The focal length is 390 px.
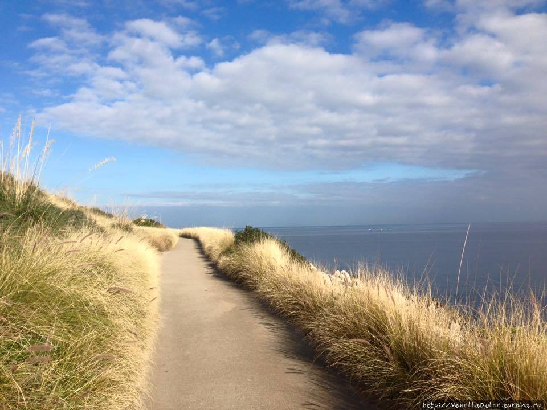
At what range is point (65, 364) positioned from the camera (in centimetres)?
333

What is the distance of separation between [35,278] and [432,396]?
4.02 meters

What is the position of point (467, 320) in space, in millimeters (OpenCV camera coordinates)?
(2377, 1414, 4781)

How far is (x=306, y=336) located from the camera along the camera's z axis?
6.28m

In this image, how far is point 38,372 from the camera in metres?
3.01

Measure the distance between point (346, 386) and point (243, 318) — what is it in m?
3.33

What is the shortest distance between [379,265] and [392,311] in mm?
2571

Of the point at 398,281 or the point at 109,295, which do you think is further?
the point at 398,281

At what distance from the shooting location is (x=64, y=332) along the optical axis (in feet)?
12.3

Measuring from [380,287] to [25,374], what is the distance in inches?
178

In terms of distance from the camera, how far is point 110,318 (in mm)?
4684

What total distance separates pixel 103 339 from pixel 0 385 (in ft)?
4.77

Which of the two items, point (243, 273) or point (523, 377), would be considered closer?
point (523, 377)

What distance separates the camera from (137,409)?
3.69 meters

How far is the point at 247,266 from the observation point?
11.2 m

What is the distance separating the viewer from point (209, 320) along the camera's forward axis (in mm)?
7434

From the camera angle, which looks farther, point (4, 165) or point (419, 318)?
point (4, 165)

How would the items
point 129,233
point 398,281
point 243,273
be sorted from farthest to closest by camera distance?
point 129,233
point 243,273
point 398,281

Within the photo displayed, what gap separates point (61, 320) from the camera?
376cm

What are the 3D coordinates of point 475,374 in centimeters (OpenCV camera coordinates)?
(174, 146, 336)

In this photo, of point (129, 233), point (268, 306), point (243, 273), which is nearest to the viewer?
point (268, 306)

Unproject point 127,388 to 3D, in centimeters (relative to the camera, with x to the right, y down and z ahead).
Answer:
(-139, 174, 371)

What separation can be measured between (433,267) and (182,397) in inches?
845
